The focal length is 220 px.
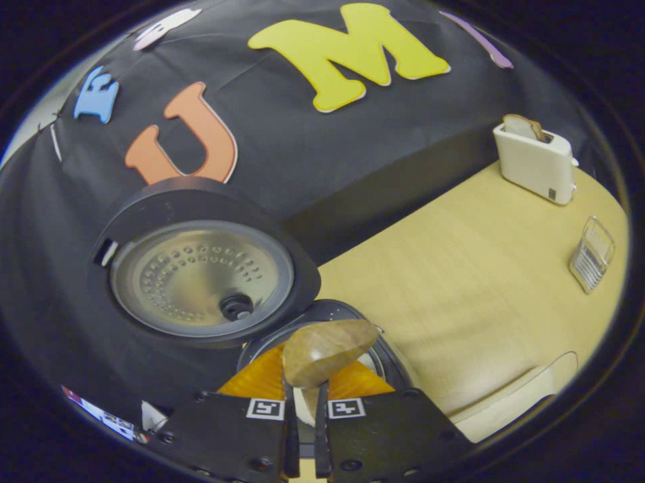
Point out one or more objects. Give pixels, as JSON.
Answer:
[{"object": "white toaster", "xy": [535, 161]}]

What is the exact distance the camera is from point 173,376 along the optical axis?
0.56 m

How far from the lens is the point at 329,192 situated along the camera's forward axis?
49.8 cm

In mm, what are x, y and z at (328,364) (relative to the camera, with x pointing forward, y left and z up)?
(84, -4, -61)

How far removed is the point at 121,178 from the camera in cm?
39.4

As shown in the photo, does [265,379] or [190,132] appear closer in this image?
[265,379]

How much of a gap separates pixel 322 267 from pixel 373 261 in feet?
0.45

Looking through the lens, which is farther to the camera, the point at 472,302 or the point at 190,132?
the point at 190,132

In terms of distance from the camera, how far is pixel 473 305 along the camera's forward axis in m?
0.30

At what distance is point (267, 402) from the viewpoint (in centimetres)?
6.1

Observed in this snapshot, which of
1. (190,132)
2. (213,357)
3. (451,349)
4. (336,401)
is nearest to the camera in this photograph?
(336,401)

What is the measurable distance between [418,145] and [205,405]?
22.76 inches

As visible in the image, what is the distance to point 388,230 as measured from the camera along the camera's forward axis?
1.785 ft

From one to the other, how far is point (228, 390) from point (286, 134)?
475 millimetres

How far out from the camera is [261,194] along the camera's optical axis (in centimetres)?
48.2

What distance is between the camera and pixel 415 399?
0.06 m

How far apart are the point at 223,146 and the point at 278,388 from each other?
1.623 ft

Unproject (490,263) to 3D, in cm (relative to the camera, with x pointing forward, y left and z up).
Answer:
(33.2, -32.1, -3.7)
